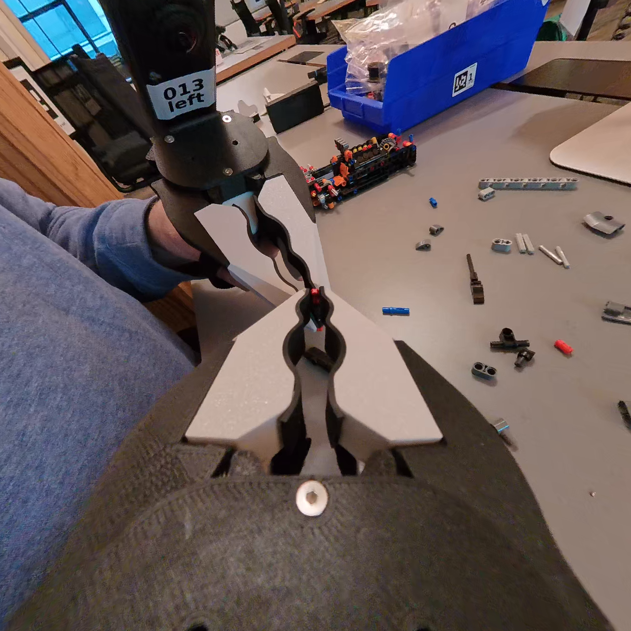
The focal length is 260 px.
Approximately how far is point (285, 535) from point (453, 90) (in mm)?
602

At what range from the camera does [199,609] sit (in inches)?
1.48

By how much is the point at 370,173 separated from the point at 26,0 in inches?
265.85

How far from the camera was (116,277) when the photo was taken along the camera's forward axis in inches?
10.81

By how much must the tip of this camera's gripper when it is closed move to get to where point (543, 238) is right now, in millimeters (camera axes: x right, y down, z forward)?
(211, -56, 93)

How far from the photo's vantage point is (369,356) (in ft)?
0.288

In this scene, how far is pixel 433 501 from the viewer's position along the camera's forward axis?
0.161 feet

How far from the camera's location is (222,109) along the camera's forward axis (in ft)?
3.266

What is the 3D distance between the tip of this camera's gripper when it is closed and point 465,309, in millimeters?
148

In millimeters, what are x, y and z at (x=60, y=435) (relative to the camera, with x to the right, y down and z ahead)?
(-128, 60, 133)

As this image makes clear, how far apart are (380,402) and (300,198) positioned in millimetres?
147

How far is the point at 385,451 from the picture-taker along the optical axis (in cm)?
6.0

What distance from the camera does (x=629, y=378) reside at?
0.166 metres

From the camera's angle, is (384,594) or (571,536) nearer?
(384,594)

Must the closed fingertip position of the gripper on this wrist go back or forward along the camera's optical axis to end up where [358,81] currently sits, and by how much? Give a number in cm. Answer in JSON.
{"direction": "forward", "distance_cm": 31.0}

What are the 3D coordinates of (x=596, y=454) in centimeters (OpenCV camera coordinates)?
(15.9, 7.9, 15.0)

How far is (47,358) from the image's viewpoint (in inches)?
5.95

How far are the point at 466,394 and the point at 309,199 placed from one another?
0.569 ft

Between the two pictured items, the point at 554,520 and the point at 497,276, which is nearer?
the point at 554,520

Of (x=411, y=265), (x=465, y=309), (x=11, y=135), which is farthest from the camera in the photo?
(x=11, y=135)

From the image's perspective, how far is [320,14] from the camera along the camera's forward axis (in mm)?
2996

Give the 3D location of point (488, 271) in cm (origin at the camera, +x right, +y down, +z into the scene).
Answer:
(15.8, -4.0, 24.2)

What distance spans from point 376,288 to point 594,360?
0.165 m

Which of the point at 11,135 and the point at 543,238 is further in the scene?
the point at 11,135

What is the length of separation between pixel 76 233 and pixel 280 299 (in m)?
0.245

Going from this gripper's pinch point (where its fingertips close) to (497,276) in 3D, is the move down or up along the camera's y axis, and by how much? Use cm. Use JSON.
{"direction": "up", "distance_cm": 2.0}

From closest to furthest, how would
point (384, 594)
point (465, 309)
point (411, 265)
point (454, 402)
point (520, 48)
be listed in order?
point (384, 594) < point (454, 402) < point (465, 309) < point (411, 265) < point (520, 48)
